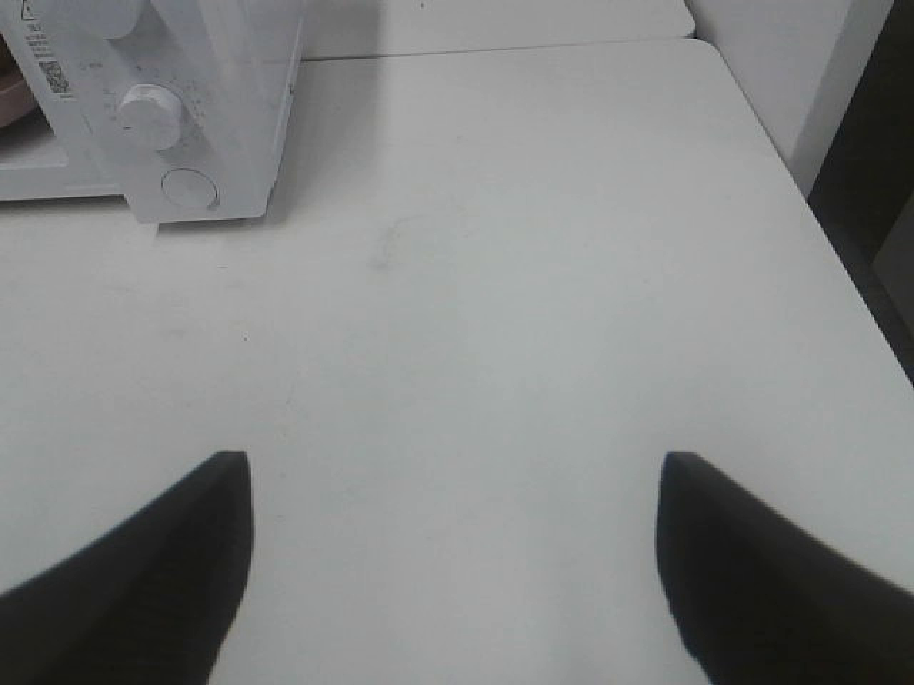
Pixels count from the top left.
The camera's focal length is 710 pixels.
Q1. I need the approach-axis distance from the fingertips to the round button located at (x=189, y=189).
A1. 39.8 cm

Q2. You're looking through the wrist camera. How would you move to aim straight at the microwave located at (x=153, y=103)?
A2. left 17.4 cm, up 3.7 cm

Q3. The round button located at (x=189, y=189) on the left side of the tool? Reply YES or NO.
A3. YES

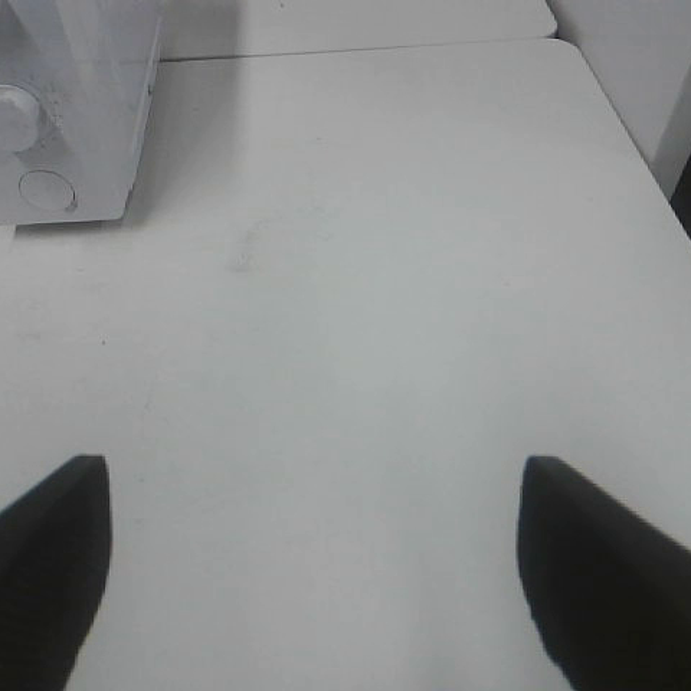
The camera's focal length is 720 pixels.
Q4. I need the approach-axis distance from the fingertips to the round button located at (x=46, y=190).
A4. 39.8 cm

Q5. You're looking through the wrist camera. How would you move to aim straight at the microwave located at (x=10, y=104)?
A5. left 17.4 cm, up 3.7 cm

Q6. The round button located at (x=46, y=190) on the left side of the tool? Reply YES or NO.
A6. YES

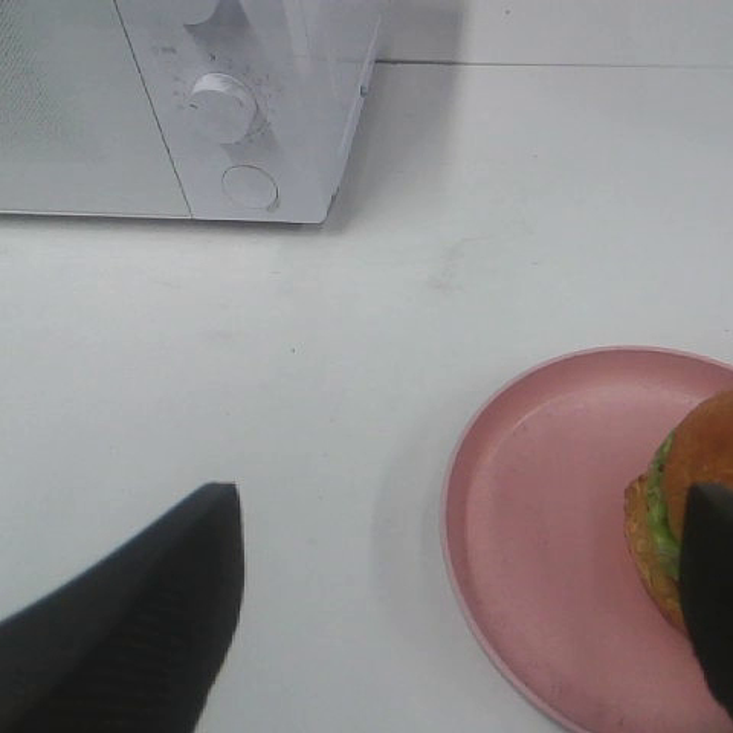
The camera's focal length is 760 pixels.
Q7. I need the approach-axis distance from the fingertips to the pink plate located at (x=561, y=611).
A7. 18.0 cm

Q8. You're looking through the wrist camera. How would you move to aim straight at the pink plate?
A8. right 4.8 cm, down 17.0 cm

Q9. The microwave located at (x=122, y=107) on the left side of the tool? Reply YES or NO.
A9. YES

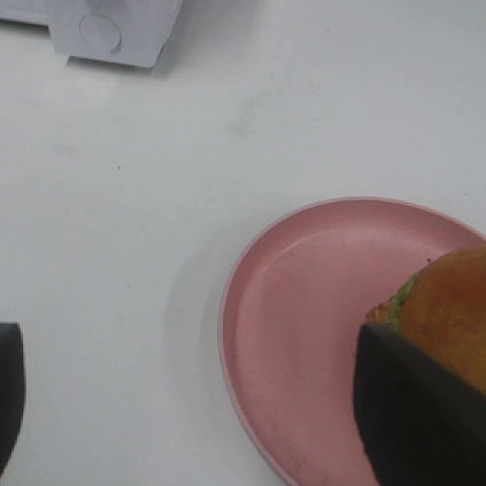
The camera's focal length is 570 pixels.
Q10. I need the approach-axis distance from the fingertips to the microwave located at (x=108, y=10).
A10. 39.1 cm

Q11. You're looking through the wrist camera. How would you move to aim straight at the round button located at (x=101, y=33)?
A11. left 6.7 cm, up 4.1 cm

Q12. The microwave on the left side of the tool? Reply YES or NO.
A12. YES

